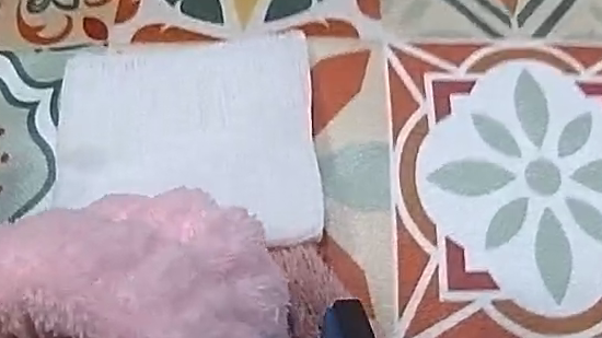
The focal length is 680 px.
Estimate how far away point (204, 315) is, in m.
0.094
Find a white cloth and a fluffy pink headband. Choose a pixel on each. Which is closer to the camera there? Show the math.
White cloth: at (152, 120), depth ≈ 20.9 cm
Fluffy pink headband: at (171, 293), depth ≈ 9.4 cm
Compare the depths: 9.4 < 20.9
Closer: fluffy pink headband
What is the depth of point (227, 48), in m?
0.220
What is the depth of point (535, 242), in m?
0.173
